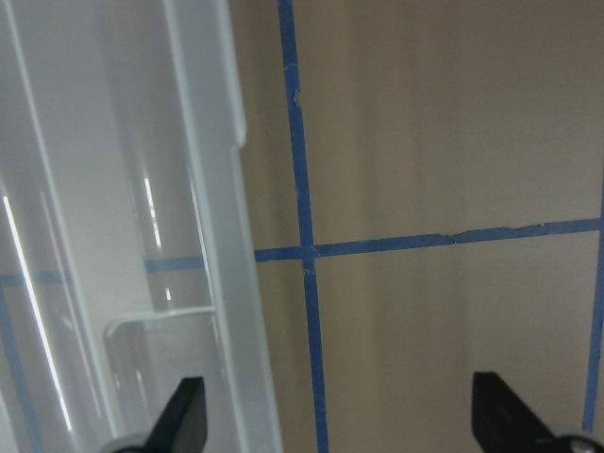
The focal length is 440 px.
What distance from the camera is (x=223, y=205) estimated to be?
128mm

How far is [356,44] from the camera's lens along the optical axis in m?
0.305

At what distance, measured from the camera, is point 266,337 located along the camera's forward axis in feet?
1.161

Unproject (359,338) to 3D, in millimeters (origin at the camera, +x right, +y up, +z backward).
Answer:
(42, -94, -359)

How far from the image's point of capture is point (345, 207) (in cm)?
33.2

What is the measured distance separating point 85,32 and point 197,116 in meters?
0.229

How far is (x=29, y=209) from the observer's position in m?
0.319

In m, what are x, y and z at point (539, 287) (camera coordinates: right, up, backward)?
(0.190, -0.052, -0.357)

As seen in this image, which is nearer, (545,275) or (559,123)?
(559,123)

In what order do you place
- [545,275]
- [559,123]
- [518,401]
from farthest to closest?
[545,275], [559,123], [518,401]

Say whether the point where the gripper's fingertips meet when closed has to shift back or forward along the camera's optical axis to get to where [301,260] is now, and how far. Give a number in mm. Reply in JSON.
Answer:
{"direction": "forward", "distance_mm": 181}

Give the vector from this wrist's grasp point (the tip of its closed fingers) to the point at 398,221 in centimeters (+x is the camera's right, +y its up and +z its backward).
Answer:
(5.9, 6.2, -17.7)

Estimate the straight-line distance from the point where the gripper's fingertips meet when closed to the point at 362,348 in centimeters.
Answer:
20.9

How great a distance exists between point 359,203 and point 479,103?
0.114m

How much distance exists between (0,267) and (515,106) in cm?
40.4

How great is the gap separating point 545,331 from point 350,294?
0.171 metres

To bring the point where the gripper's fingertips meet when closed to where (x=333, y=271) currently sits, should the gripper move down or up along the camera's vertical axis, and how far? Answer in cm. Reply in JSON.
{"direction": "up", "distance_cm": 2.2}

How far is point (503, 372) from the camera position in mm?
375

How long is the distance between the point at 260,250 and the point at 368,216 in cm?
8.7

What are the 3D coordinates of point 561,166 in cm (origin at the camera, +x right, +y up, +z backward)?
(19.5, 4.4, -33.4)

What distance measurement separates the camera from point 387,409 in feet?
1.235

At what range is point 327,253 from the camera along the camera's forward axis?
34.0 centimetres

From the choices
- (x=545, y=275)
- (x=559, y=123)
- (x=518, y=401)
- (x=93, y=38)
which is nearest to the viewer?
(x=518, y=401)

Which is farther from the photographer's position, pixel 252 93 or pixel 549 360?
pixel 549 360

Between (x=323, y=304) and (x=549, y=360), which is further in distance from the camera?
(x=549, y=360)

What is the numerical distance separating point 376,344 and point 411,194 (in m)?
0.128

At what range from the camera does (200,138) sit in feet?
0.413
